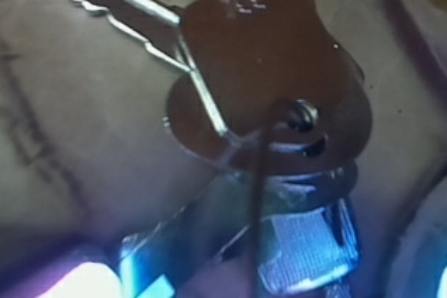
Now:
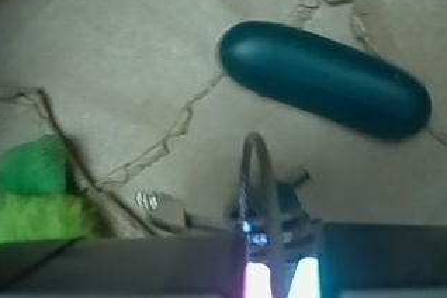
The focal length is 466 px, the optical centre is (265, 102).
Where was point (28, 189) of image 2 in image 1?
out of view
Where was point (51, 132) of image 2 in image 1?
out of view
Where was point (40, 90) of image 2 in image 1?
out of view
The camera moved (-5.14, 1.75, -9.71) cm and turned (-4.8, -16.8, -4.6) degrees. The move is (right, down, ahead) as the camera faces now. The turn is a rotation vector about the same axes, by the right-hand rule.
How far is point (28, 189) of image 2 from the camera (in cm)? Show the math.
Match in image 1: out of view, so can't triangulate
Estimated depth ~ 13.7 cm
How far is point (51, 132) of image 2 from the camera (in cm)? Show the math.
Match in image 1: out of view, so can't triangulate
Estimated depth ~ 15.8 cm
